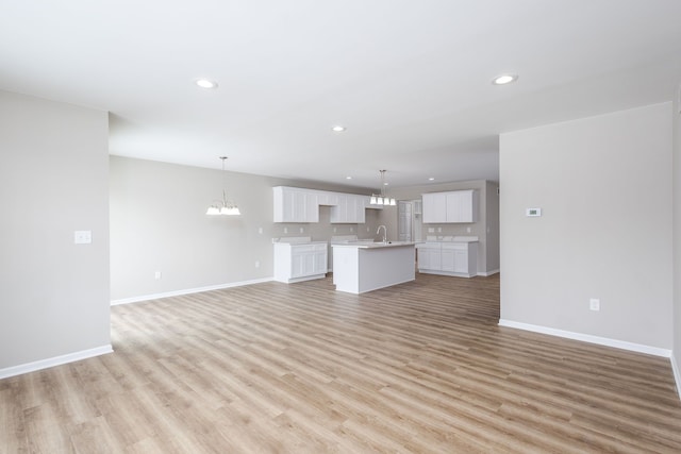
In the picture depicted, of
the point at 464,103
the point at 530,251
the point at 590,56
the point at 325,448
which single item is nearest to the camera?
the point at 325,448

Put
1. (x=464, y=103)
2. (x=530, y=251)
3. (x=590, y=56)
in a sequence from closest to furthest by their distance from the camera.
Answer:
1. (x=590, y=56)
2. (x=464, y=103)
3. (x=530, y=251)

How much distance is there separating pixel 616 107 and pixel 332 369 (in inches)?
147

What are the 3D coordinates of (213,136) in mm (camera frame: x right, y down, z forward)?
(-1657, -1178, 4266)

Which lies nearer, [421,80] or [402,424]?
[402,424]

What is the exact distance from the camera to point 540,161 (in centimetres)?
384

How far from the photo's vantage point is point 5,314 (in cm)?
280

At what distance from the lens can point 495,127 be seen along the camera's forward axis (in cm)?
384

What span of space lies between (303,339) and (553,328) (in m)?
2.87

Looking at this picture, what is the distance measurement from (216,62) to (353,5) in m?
1.14

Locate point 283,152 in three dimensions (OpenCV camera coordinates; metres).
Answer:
(-0.90, -1.18, 5.20)

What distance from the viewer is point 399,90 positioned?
285 centimetres

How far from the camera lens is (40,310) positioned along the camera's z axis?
2975 millimetres

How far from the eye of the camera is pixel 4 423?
2148mm

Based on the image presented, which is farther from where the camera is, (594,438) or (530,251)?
(530,251)

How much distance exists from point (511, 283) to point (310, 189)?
5279 mm

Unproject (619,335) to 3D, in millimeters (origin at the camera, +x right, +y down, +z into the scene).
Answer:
(2881, 1119, 3377)

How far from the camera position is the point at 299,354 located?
3244 mm

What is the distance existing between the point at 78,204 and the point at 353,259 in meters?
4.19

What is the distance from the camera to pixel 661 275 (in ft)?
10.5

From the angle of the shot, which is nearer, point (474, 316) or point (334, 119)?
point (334, 119)

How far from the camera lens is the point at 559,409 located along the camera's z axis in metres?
2.23

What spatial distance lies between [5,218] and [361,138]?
146 inches
